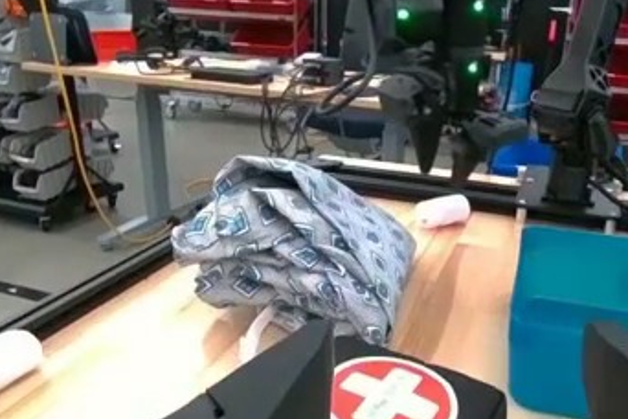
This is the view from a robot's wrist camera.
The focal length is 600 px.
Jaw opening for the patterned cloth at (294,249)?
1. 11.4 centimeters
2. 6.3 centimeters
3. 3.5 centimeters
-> 1
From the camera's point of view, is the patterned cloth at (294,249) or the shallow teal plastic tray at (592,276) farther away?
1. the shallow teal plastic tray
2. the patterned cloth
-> 1
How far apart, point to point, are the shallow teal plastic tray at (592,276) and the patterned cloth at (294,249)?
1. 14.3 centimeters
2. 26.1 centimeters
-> 2
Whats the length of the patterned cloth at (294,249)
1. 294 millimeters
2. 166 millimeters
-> 2
